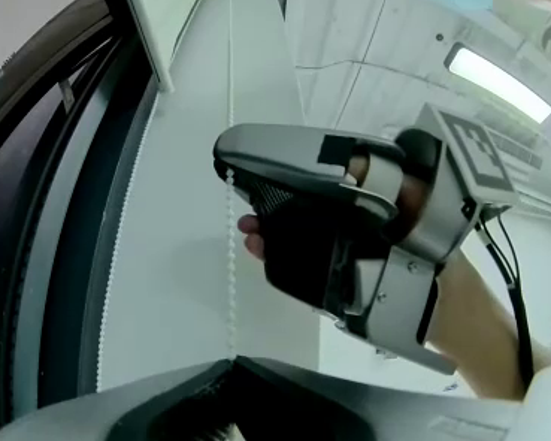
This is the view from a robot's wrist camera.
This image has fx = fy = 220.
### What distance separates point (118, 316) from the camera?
18 cm.

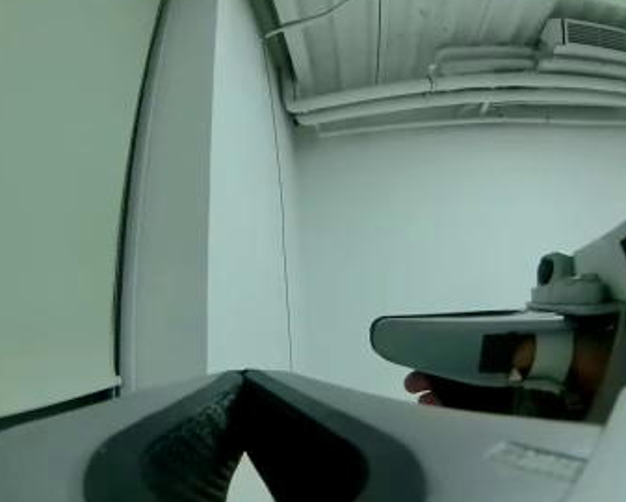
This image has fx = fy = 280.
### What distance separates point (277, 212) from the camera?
118 cm.

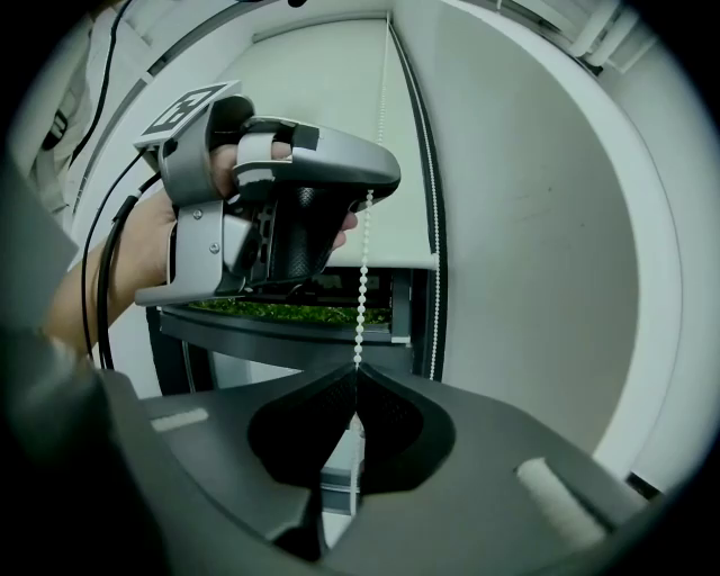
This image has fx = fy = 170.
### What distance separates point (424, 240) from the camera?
24 cm.

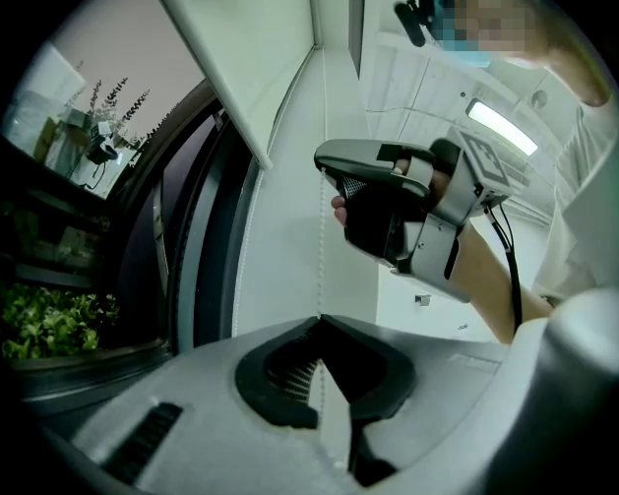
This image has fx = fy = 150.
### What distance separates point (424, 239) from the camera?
8 cm.

